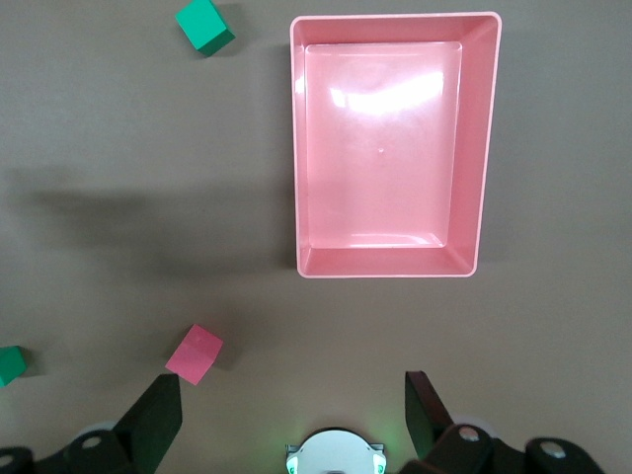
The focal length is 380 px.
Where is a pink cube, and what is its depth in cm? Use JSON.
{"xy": [196, 353], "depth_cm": 61.1}
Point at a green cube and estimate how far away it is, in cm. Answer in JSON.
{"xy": [200, 20], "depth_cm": 47.7}
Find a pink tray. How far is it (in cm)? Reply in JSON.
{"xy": [393, 91], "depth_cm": 54.1}
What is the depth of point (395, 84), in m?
0.539
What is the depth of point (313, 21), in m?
0.441
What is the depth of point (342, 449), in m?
0.679
